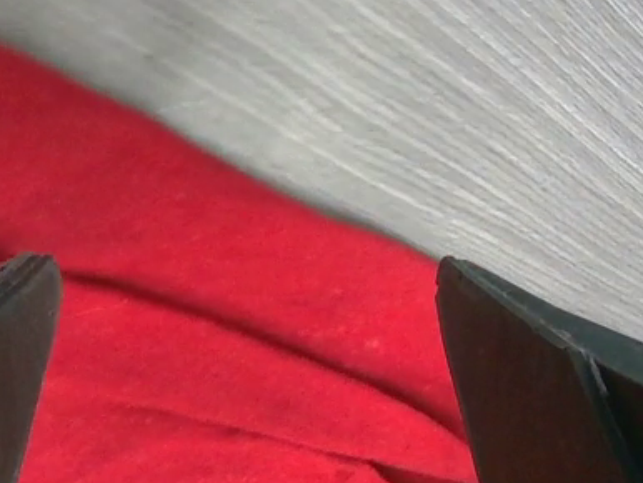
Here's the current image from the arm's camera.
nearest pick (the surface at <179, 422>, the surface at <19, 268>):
The surface at <19, 268>.
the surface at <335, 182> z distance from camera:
24.3 cm.
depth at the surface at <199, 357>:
23.8 cm.
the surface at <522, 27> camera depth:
25.5 cm.
